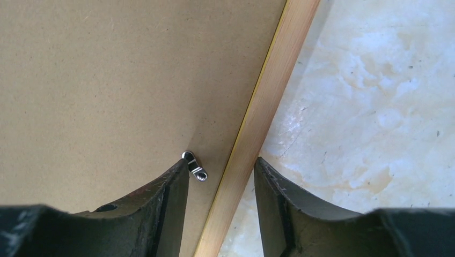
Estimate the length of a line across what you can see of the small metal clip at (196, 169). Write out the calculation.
True size: about 2.5 cm
Opposite edges: (184, 151), (204, 181)
Apparent size = sqrt((204 - 184)^2 + (181 - 151)^2) = 36 px
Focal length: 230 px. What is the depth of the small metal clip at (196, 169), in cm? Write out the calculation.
Depth = focal length * true size / apparent size = 230 * 2.5 / 36 = 16.0 cm
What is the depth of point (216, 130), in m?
0.15
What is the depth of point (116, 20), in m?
0.13
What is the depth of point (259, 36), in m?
0.13
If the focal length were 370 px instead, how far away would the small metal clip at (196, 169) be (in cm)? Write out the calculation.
Depth = focal length * true size / apparent size = 370 * 2.5 / 36 = 25.7 cm
